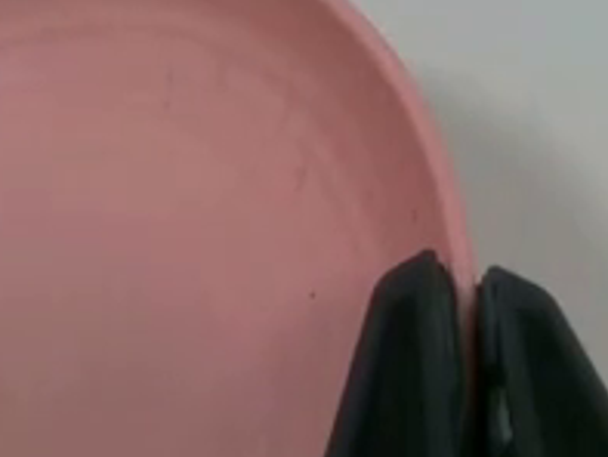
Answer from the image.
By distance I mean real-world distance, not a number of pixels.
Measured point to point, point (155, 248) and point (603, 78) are 9 cm apart.
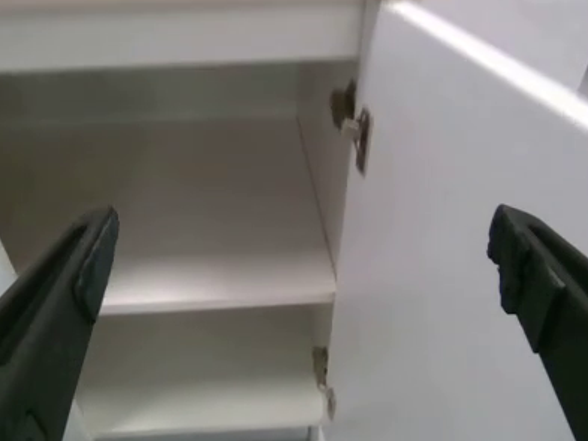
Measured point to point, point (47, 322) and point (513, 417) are 26 cm apart.
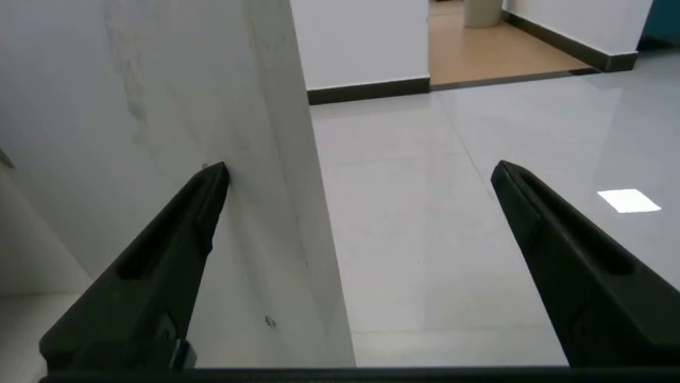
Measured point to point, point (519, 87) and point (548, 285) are 160 cm apart.
